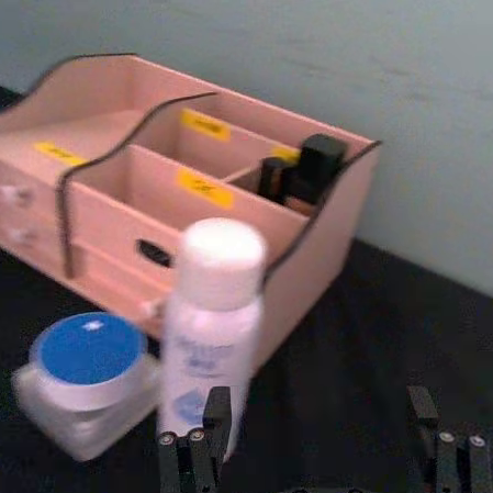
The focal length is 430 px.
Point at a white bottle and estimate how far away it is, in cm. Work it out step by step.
Pixel: (214, 306)
Opposite edges: (165, 326), (256, 343)
Size in pixels = √((256 - 165)² + (343 - 326)²) = 93 px
True size ≈ 4.2 cm
Distance = focal length · true size / size in pixels = 430 · 4.2 / 93 = 19.4 cm
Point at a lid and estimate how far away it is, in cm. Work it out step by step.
Pixel: (221, 249)
Opposite edges: (212, 310), (227, 218)
Size in pixels = √((227 - 212)² + (310 - 218)²) = 93 px
True size ≈ 4.0 cm
Distance = focal length · true size / size in pixels = 430 · 4.0 / 93 = 18.5 cm
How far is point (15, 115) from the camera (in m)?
0.36
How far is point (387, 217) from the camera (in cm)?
49.6
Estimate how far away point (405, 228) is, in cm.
49.2
